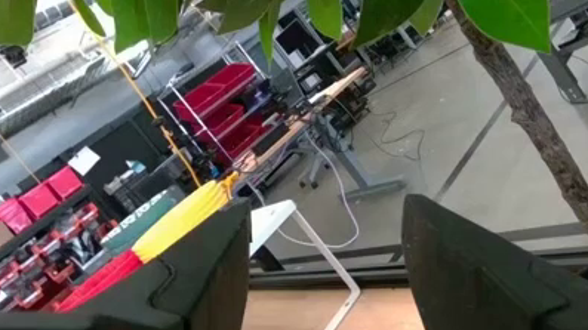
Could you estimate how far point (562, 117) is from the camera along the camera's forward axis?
250.3 cm

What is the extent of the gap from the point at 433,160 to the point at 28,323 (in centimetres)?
324.6

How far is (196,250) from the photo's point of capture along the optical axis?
7.8cm

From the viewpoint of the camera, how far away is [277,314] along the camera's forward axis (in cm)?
65.9

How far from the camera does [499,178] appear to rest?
2.423 metres

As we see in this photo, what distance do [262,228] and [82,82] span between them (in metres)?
4.368

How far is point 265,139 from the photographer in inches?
120.67

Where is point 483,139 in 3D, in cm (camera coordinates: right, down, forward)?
(113.0, -15.4, 291.5)

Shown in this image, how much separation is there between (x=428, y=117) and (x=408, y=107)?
51.9cm

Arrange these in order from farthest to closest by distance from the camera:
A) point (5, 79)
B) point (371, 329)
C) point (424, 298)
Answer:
point (5, 79) → point (371, 329) → point (424, 298)

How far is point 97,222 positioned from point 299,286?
1.895m

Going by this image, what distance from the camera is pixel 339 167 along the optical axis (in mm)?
3926

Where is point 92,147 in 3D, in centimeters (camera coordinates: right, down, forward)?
(-175.7, -15.6, 412.0)

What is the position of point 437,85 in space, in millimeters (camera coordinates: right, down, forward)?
(1297, -729, 4377)

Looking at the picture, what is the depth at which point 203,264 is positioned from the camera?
0.073 meters

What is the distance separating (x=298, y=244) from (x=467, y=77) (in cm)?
225.1

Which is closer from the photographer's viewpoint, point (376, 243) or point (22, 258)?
point (22, 258)

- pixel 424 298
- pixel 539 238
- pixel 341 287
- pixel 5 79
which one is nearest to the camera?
pixel 424 298

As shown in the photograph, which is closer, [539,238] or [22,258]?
[539,238]

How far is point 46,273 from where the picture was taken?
2.170 metres

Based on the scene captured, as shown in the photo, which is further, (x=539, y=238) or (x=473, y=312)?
(x=539, y=238)

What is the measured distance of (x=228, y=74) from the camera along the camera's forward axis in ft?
15.093

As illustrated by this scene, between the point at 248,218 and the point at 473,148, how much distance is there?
3.016m
